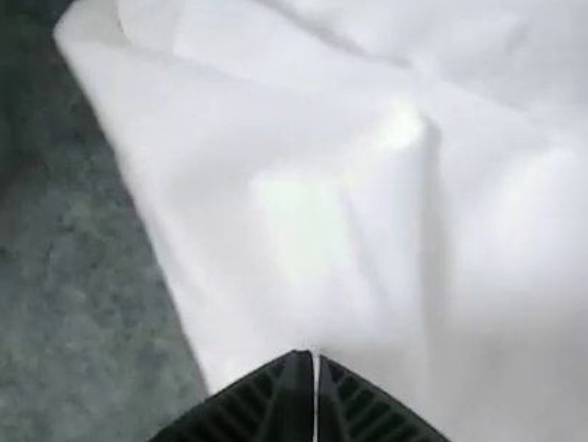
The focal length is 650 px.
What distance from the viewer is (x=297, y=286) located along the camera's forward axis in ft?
0.464

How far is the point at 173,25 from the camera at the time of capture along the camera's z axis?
0.423 ft

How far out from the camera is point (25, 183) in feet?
0.493

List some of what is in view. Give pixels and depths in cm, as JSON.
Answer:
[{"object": "white shirt", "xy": [488, 206], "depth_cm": 13.3}]

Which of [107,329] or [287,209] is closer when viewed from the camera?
[287,209]

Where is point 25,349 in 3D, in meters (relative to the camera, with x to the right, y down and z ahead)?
(-0.066, 0.032, 0.166)

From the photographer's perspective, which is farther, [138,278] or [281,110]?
[138,278]

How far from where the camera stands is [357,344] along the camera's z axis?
143 mm

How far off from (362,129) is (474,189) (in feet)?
0.086

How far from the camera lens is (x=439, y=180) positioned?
0.433 feet

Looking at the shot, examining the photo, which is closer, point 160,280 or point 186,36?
point 186,36

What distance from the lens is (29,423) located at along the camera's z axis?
175mm

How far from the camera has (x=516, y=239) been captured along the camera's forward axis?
13.4cm

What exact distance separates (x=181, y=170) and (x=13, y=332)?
0.065 meters

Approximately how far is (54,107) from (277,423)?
8.1 centimetres

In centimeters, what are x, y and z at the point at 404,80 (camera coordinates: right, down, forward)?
(2.1, -2.7, 12.7)

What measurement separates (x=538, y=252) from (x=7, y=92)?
0.115m

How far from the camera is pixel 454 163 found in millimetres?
131
